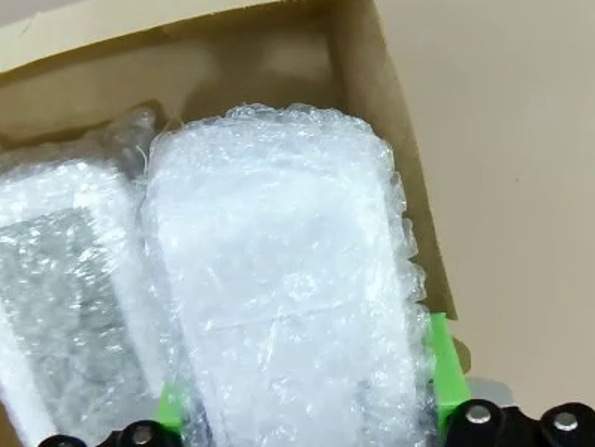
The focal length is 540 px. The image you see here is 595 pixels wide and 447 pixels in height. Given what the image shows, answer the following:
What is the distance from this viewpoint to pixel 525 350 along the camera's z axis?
0.788 ft

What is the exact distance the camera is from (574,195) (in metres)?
0.23

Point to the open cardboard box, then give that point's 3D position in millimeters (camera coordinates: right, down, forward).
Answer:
(126, 17), at (-43, -51, 125)

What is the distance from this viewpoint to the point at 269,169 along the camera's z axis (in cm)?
12.2

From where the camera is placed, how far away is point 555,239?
23.0cm

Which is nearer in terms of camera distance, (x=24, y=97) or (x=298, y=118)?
(x=298, y=118)

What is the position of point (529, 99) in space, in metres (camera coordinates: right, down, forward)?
(0.101, -0.053, 0.218)

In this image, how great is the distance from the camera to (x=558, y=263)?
0.762ft

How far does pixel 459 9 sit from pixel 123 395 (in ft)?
0.66

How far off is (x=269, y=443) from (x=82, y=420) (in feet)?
0.30

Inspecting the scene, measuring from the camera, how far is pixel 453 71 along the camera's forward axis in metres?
0.21

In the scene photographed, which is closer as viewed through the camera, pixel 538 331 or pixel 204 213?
pixel 204 213

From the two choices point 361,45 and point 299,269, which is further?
point 361,45

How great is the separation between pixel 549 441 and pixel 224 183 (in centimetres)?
8.8

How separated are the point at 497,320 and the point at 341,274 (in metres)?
0.15

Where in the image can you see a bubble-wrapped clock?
[275, 326]

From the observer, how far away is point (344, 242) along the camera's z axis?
0.395 ft

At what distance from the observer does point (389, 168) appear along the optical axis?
0.416 feet

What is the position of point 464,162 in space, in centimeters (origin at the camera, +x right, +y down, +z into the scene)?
(7.1, -2.6, 22.2)
